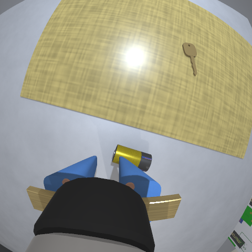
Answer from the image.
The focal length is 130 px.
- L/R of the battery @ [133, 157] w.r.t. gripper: right
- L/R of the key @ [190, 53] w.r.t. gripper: right
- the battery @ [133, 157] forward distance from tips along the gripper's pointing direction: 2 centimeters
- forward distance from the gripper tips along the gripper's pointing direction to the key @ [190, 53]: 5 centimeters
